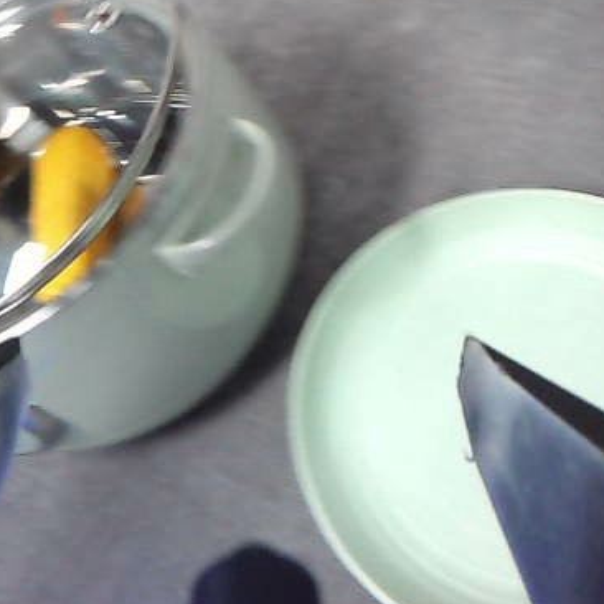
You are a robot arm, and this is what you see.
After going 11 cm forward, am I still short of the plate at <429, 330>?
yes
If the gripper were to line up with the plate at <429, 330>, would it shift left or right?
right
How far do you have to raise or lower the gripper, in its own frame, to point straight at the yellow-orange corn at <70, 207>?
down: 7.2 cm
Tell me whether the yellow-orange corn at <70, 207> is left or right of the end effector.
left
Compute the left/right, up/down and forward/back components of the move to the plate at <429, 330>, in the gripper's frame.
right: 9.2 cm / down: 11.5 cm / forward: 20.5 cm
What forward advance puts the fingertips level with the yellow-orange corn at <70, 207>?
26.6 cm
